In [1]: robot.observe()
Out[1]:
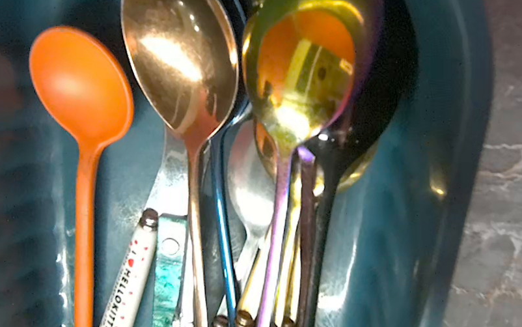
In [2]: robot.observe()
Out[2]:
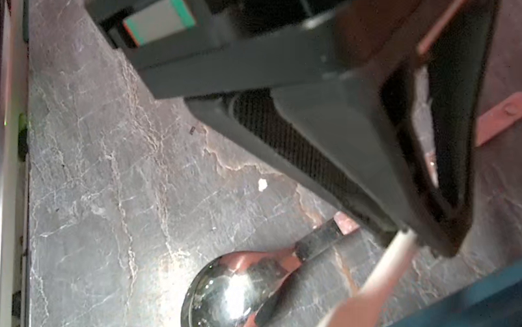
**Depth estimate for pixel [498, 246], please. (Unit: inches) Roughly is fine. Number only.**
8

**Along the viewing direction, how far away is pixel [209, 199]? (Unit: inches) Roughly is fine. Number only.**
10

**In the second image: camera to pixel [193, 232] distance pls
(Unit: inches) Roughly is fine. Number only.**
10

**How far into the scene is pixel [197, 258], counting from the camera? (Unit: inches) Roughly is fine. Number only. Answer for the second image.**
10

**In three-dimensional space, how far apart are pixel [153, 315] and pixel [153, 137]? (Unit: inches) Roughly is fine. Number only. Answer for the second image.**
4

